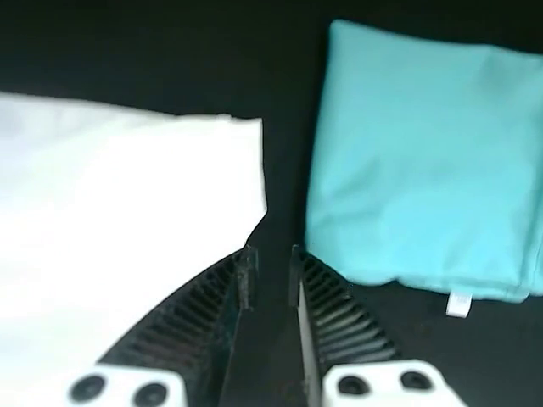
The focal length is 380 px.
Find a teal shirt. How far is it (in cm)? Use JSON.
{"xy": [424, 162], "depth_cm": 24.1}
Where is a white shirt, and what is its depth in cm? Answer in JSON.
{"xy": [128, 195], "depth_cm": 24.0}
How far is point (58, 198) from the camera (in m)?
0.24
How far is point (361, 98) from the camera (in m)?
0.24
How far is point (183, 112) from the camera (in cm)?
23.9
